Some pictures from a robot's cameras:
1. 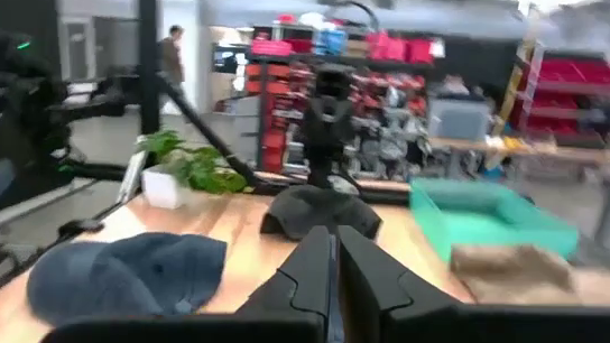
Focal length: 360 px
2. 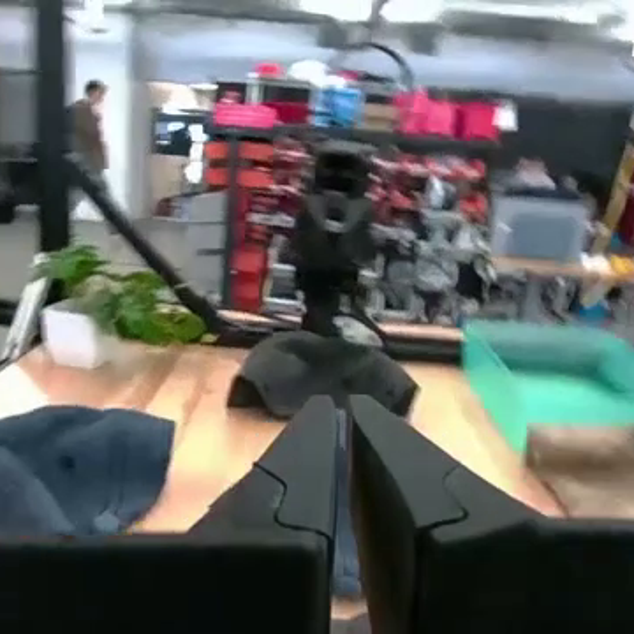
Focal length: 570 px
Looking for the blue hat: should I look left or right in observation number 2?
Left.

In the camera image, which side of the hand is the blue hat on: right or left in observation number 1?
Left.

